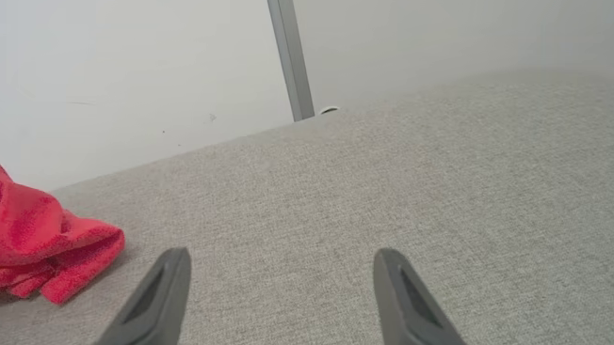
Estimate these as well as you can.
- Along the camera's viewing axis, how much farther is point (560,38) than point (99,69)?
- Approx. 6.5 in
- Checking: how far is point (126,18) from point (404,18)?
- Approx. 13.4 in
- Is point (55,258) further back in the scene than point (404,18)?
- No
